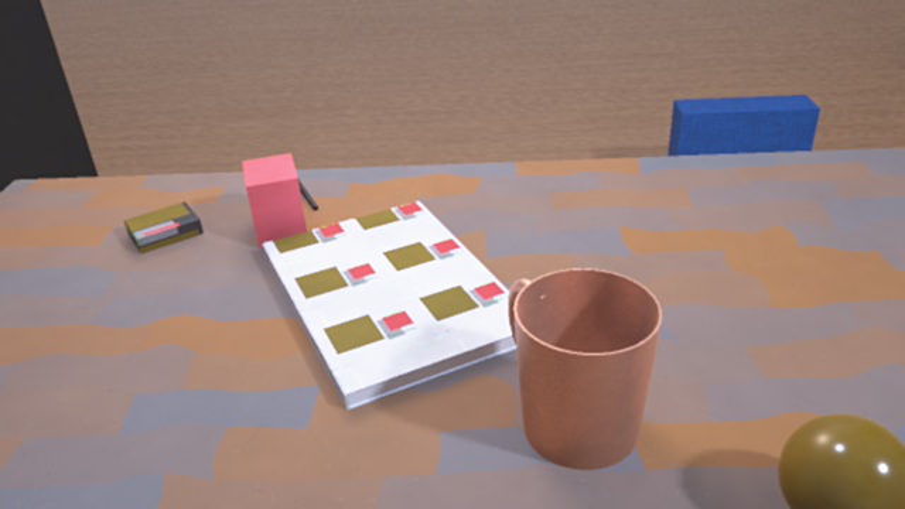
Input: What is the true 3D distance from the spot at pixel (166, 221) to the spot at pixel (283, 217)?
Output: around 12 centimeters
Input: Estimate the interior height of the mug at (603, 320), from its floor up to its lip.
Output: around 9 centimeters
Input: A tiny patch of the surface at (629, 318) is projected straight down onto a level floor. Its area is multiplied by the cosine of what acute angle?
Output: around 87°
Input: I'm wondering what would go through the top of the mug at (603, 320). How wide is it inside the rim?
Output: around 8 centimeters
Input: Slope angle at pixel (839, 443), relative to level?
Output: around 23°
